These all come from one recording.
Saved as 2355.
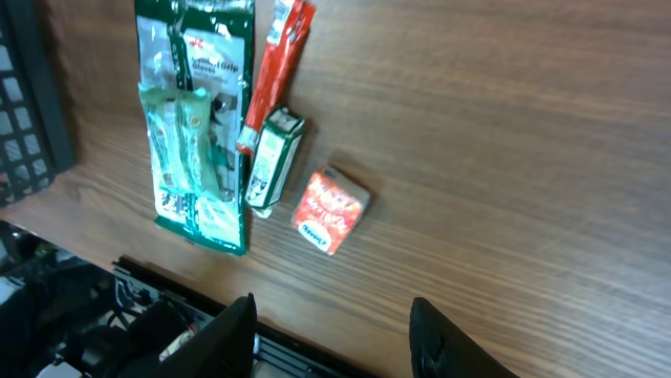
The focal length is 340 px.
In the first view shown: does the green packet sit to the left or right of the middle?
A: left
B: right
A: left
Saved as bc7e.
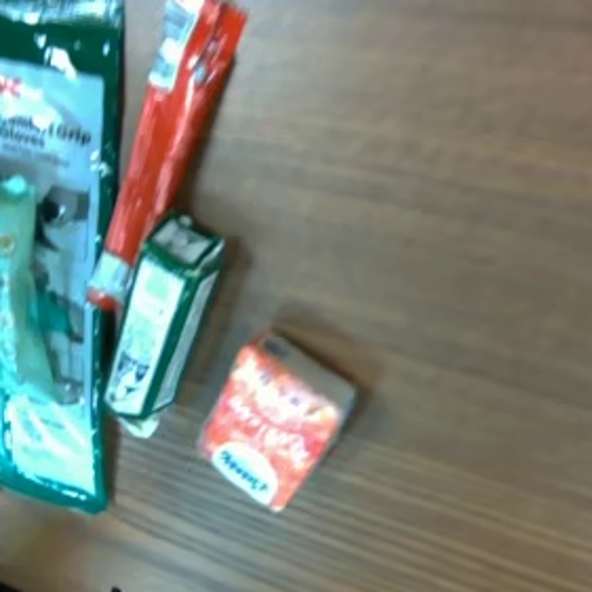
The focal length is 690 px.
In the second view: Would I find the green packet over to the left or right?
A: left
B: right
A: left
